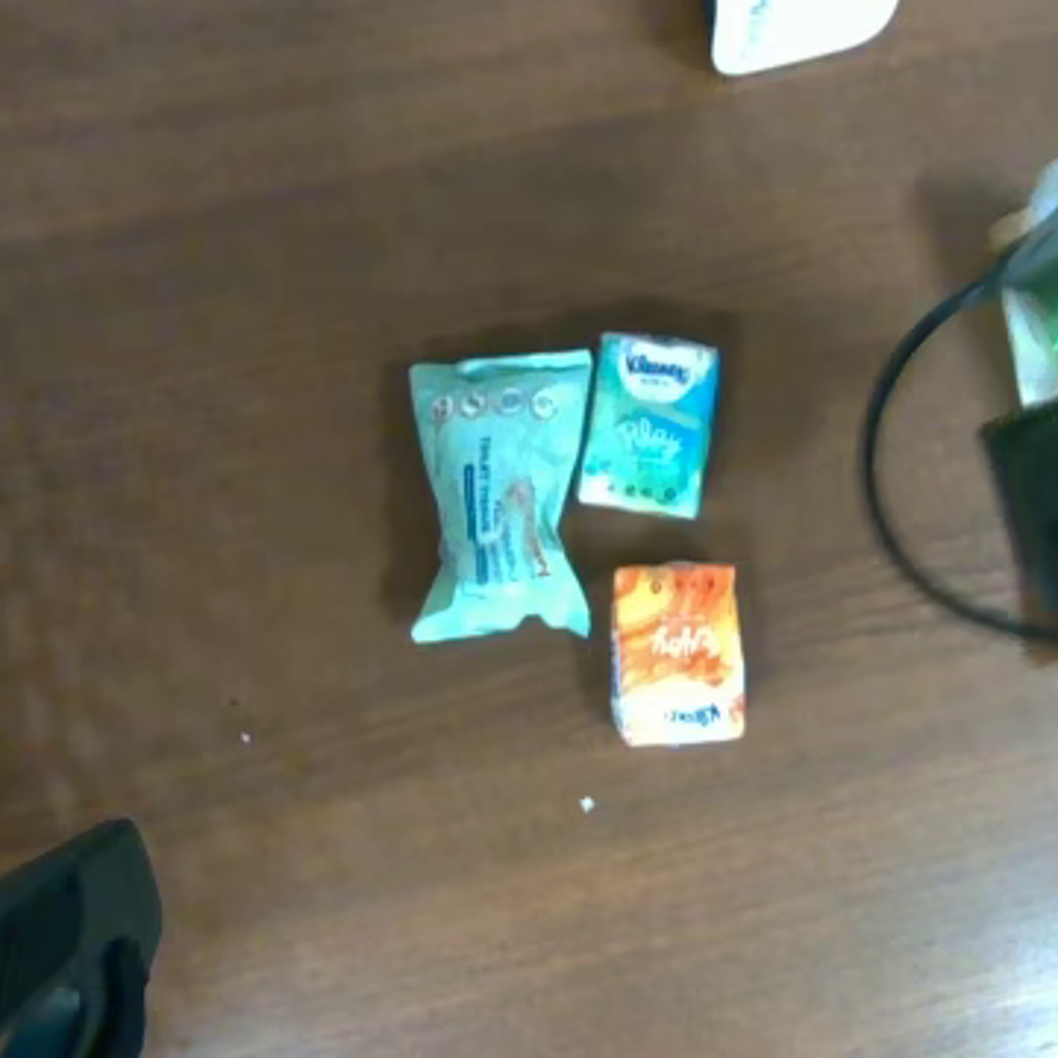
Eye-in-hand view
Let's figure out how wide the teal box near 653,392 is. I need it in millimeters. -> 52
Let's figure out how wide the orange packet near 674,601 is. I need it in millimeters. -> 54
What is the length of the teal box near 653,392 at its widest or tallest, whichever is longer (millimeters)? -> 74
Need depth of the teal box near 653,392 from the camera. I need it in millimeters. -> 412
